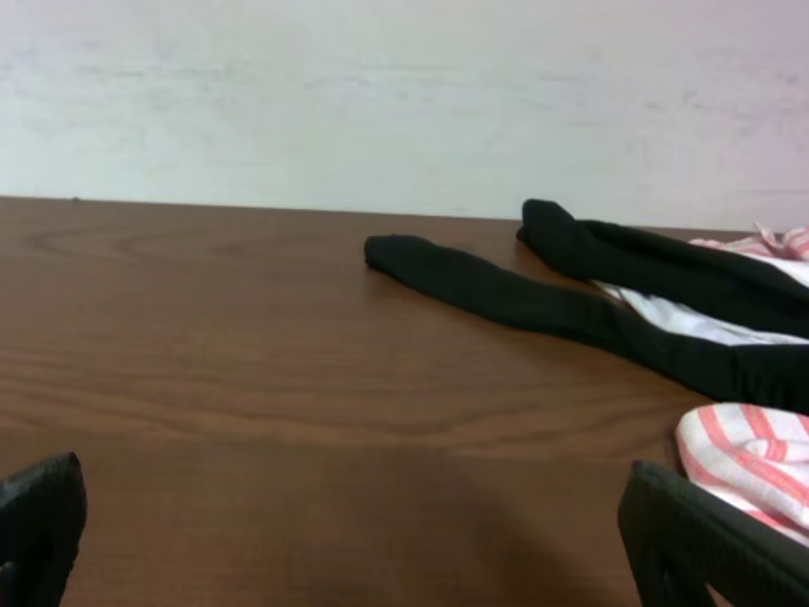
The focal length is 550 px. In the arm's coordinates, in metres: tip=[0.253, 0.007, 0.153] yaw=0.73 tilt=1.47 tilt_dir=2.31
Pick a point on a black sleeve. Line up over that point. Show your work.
Black sleeve: at (528, 297)
Spot straight below the gripper: below the image
Gap right in the image ≈ 0.135 m
Gap up in the image ≈ 0.318 m
Image right, in the arm's axes = (cos(yaw), sin(yaw)) = (cos(0.73), sin(0.73)) = (0.745, 0.667)
Image up, in the arm's axes = (-sin(yaw), cos(yaw)) = (-0.667, 0.745)
Move = gap right × image right + gap up × image up = 0.135 × (0.745, 0.667) + 0.318 × (-0.667, 0.745) = (-0.112, 0.327) m
Target = tip + move = (0.253, 0.007) + (-0.112, 0.327) = (0.141, 0.334) m
Length of the move = √((-0.112)² + 0.327²) = 0.346 m
Lined up before the move (within 0.02 m)? 0.346 ≥ 0.02, so no
